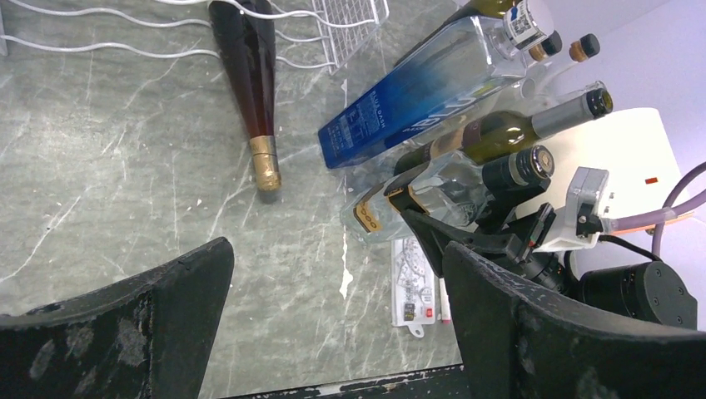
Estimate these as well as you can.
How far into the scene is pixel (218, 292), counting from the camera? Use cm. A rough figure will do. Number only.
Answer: 13
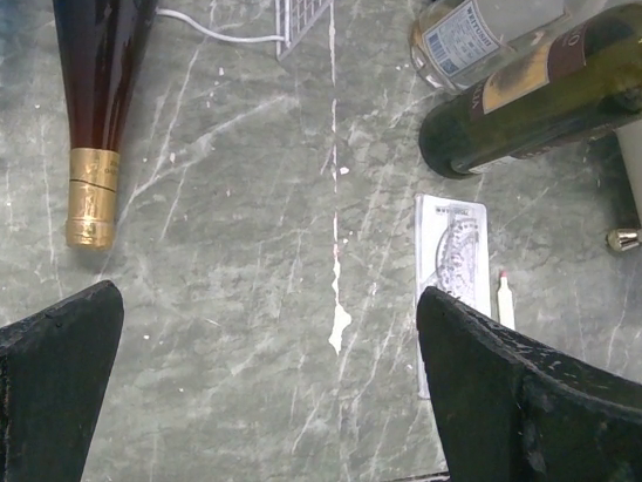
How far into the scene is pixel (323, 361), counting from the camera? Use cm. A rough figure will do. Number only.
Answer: 40
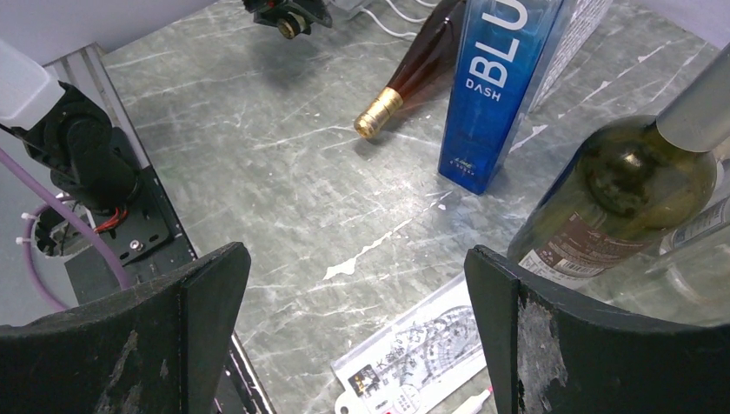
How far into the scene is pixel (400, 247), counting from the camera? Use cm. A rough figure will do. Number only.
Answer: 41
